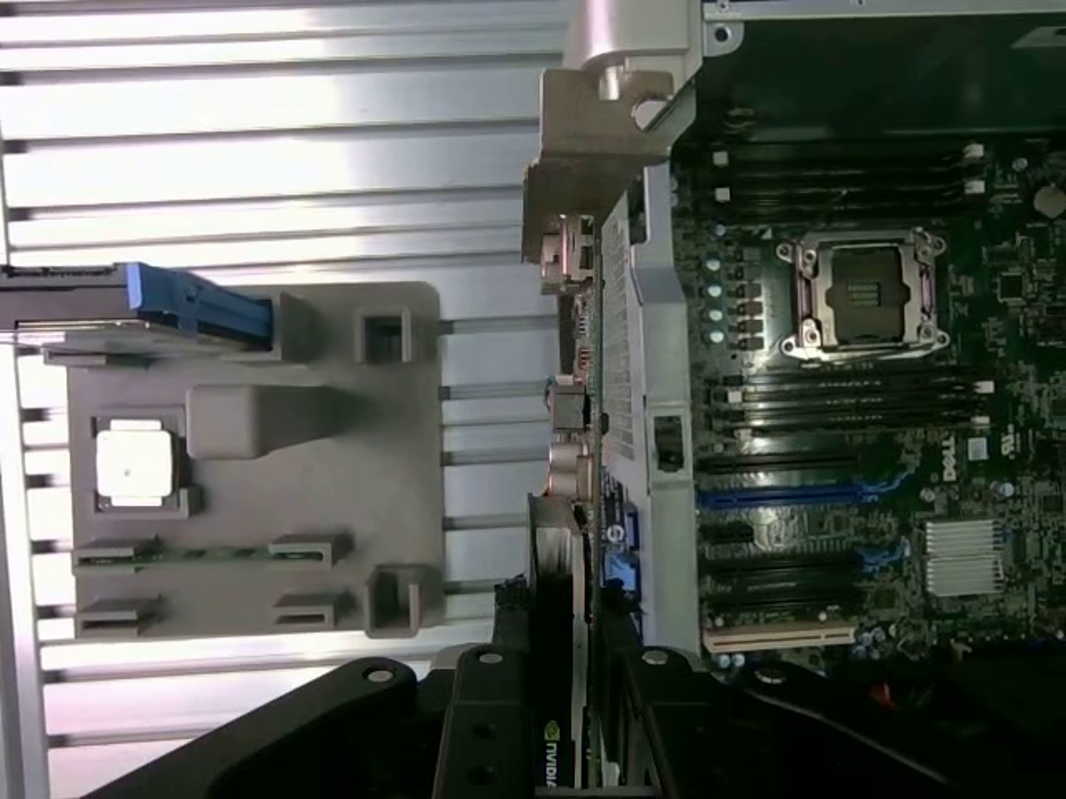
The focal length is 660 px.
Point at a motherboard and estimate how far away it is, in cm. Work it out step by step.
Location: (875, 287)
Endpoints: (868, 145), (874, 659)
Span in pixels = √((874 - 868)² + (659 - 145)²) = 514 px
Physical span ≈ 30.1 cm
Depth = focal length × physical span / span in pixels = 660 × 30.1 / 514 = 38.6 cm
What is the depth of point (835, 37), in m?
0.248
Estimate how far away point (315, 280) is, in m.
0.395
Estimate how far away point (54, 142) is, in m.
0.390
